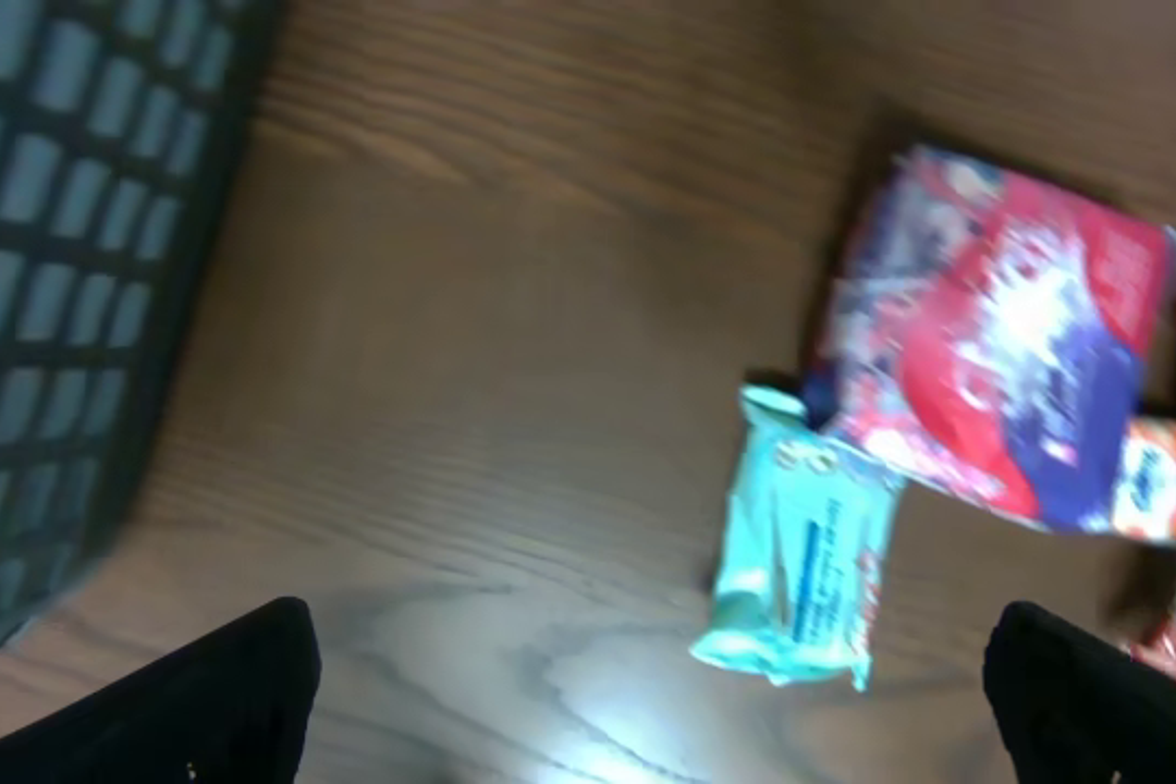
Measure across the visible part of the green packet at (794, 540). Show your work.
Actual span ≈ 6.5 cm
Edges: (729, 527), (880, 558)
Span in pixels = √((880 − 729)² + (558 − 527)²) = 154 px
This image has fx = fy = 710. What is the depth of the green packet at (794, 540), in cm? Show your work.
Distance from the camera = focal length × actual span ÷ span in pixels = 710 × 6.5 ÷ 154 = 30.0 cm
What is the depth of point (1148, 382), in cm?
33.0
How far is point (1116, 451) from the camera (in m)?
0.272
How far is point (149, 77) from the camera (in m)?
0.246
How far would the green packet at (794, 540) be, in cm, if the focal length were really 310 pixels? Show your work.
Distance from the camera = focal length × actual span ÷ span in pixels = 310 × 6.5 ÷ 154 = 13.1 cm
